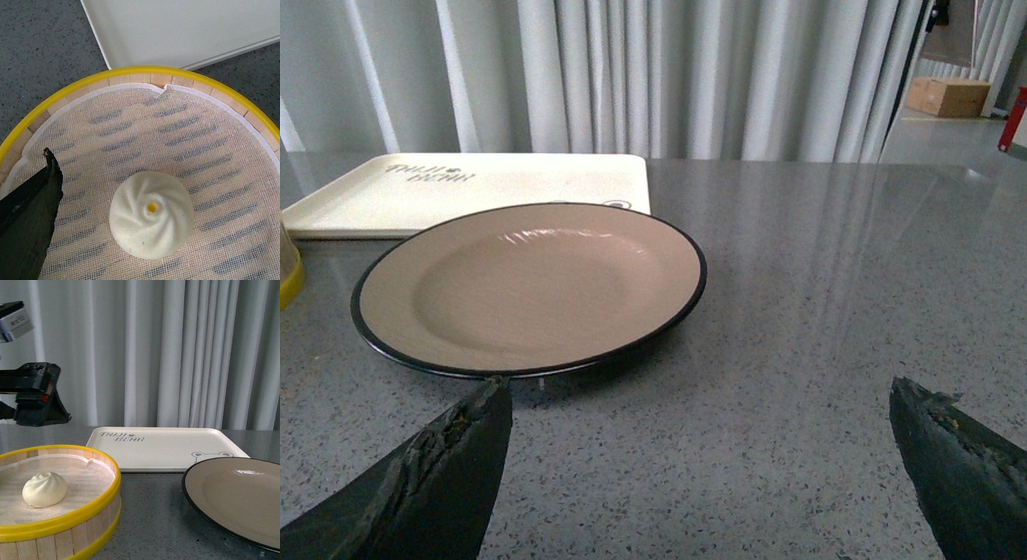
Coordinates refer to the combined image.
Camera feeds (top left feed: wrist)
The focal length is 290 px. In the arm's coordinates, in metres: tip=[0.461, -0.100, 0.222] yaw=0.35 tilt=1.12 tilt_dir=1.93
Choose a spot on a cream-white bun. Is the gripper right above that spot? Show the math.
Cream-white bun: at (151, 214)
Spot straight below the gripper: (166, 228)
Gap right in the image ≈ -0.009 m
Gap up in the image ≈ 0.008 m
Image right, in the arm's axes = (cos(yaw), sin(yaw)) = (cos(0.35), sin(0.35)) = (0.939, 0.343)
Image up, in the arm's axes = (-sin(yaw), cos(yaw)) = (-0.343, 0.939)
Move = gap right × image right + gap up × image up = -0.009 × (0.939, 0.343) + 0.008 × (-0.343, 0.939) = (-0.011, 0.004) m
Goal = tip + move = (0.461, -0.100) + (-0.011, 0.004) = (0.450, -0.096) m
Distance to move = √((-0.011)² + 0.004²) = 0.012 m
Lined up (within 0.02 m)? 0.012 < 0.02, so yes
